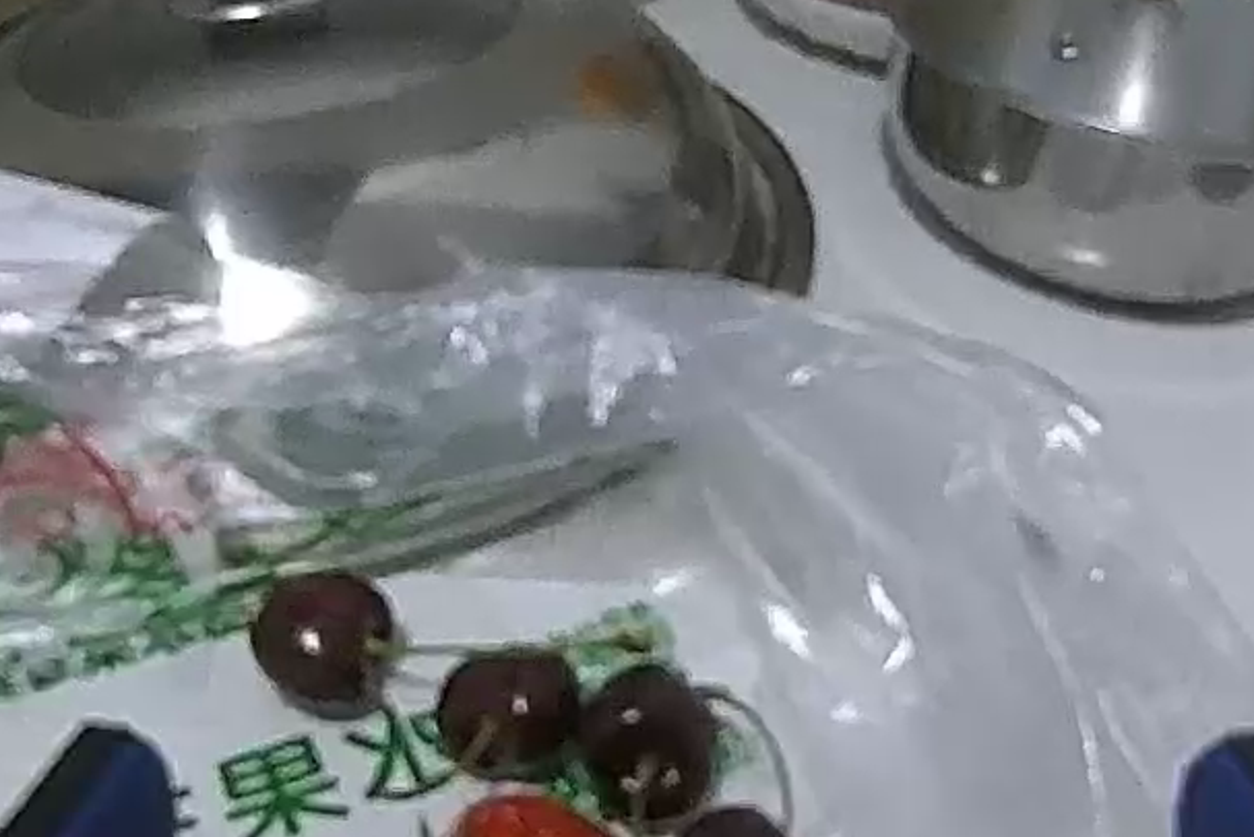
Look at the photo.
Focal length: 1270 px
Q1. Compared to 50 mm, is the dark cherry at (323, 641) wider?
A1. nope

